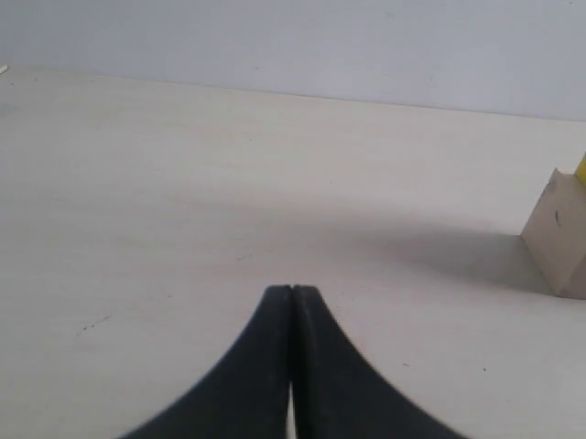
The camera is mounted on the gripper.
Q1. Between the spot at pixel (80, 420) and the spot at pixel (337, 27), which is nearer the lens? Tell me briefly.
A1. Looks like the spot at pixel (80, 420).

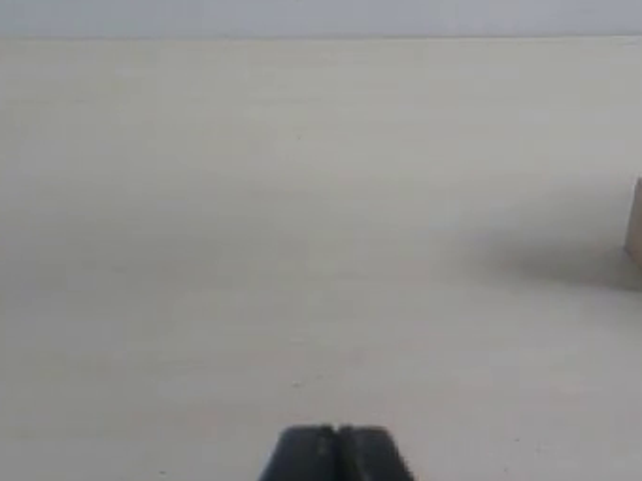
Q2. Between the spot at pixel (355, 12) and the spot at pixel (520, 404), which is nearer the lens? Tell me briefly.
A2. Looks like the spot at pixel (520, 404).

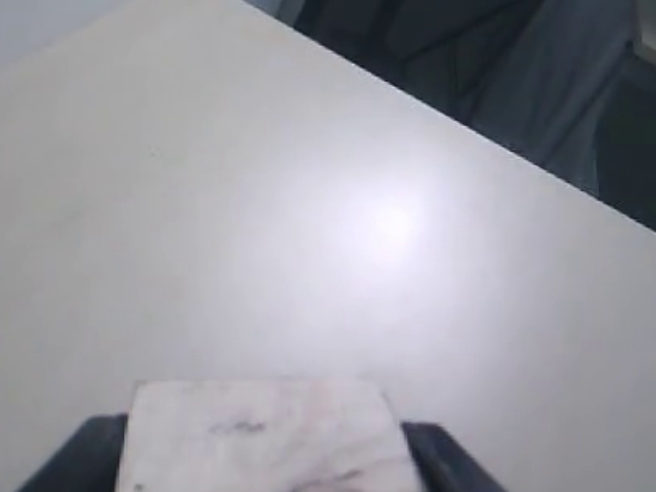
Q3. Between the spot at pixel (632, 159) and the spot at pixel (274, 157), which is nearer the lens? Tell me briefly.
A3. Looks like the spot at pixel (274, 157).

